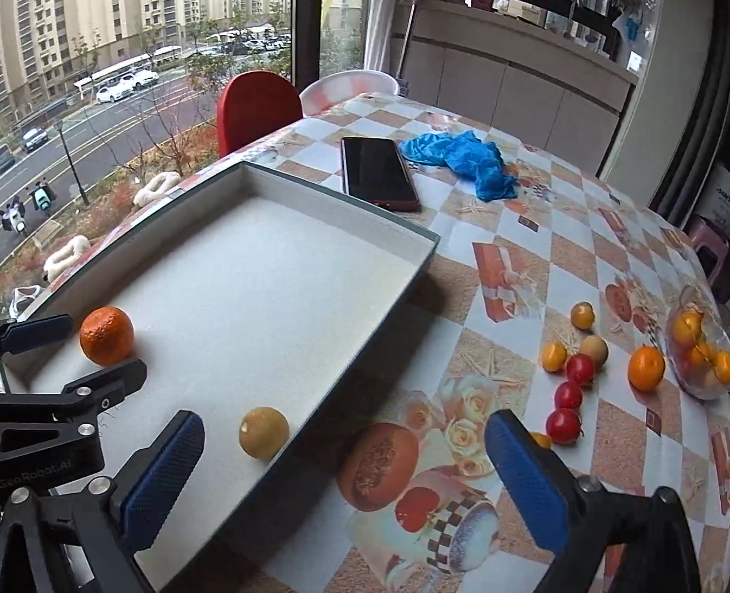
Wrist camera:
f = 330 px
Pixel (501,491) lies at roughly 158 mm from the camera.
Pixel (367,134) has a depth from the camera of 450 mm.
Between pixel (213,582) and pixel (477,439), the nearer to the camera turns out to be pixel (213,582).
